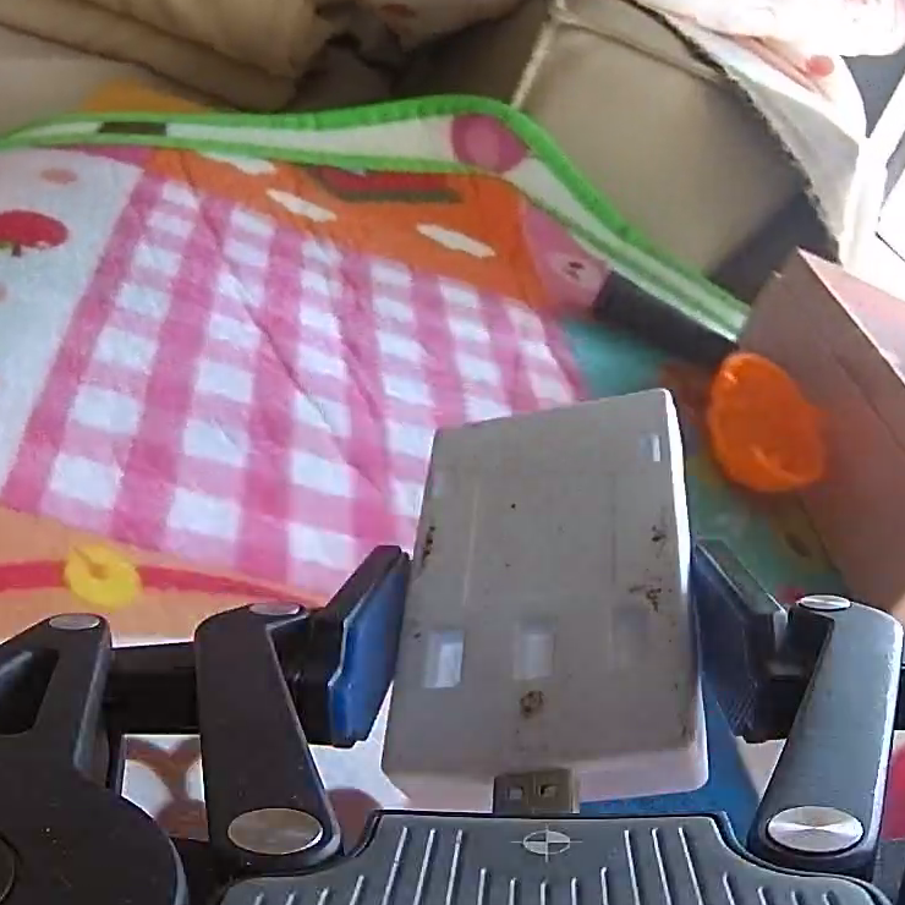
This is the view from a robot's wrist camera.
Q1. Tell me how wide the white adapter seen at 553,587 is.
A1. 4.0cm

Q2. The white adapter seen at 553,587 — depth?
A2. 12.2cm

